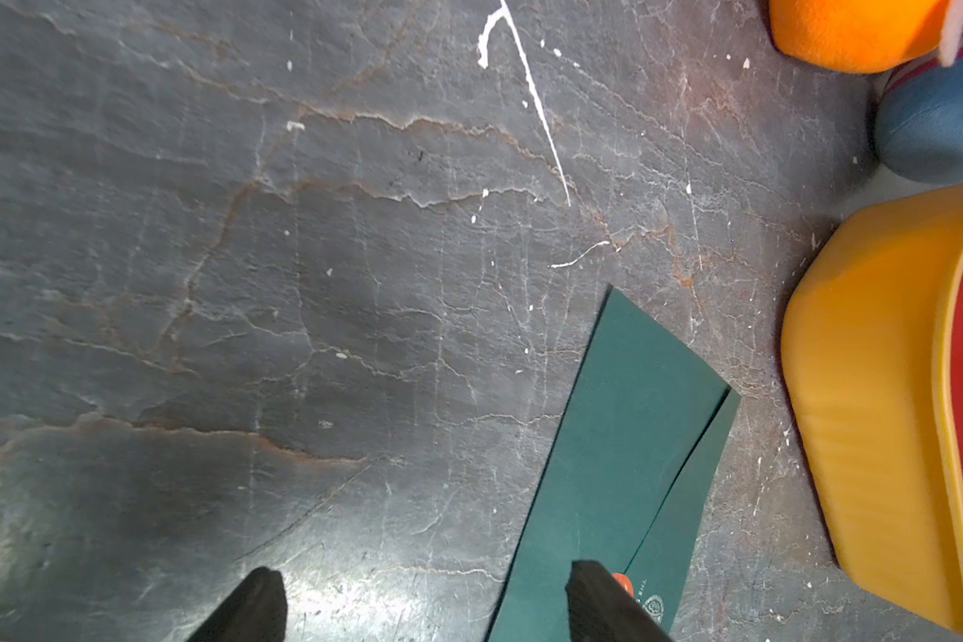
* **side shift to align with the yellow storage box located at column 869, row 315:** Right 20 cm.
* **sensor-to-yellow storage box located at column 869, row 315 distance:** 20 cm.
